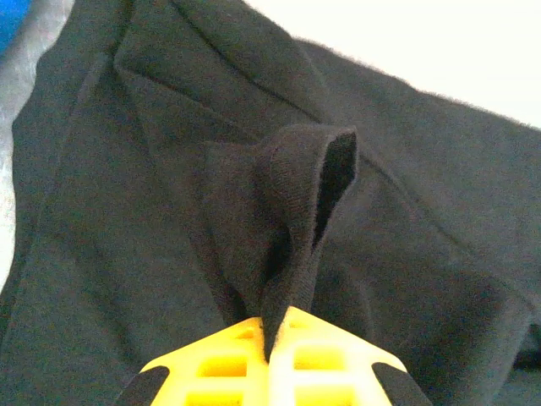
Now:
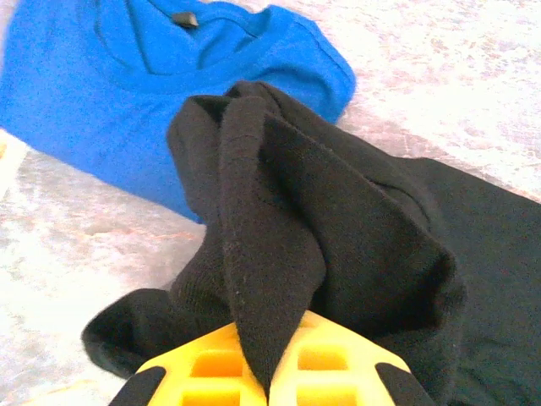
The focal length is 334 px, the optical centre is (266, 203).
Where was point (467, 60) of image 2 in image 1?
out of view
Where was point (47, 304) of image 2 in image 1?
out of view
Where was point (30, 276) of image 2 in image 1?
out of view
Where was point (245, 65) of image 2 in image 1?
out of view
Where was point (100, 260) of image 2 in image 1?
out of view
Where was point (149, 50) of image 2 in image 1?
out of view
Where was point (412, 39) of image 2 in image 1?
out of view
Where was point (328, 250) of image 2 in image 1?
moved
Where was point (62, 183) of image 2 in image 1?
out of view
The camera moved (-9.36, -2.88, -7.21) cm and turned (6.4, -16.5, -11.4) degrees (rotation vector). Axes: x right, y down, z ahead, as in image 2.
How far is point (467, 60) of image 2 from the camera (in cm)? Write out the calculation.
Same point in image 1: out of view, so can't triangulate
Depth by eye ≈ 27.1 cm
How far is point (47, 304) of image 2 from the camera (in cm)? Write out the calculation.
Same point in image 1: out of view, so can't triangulate
Depth by eye ≈ 26.3 cm
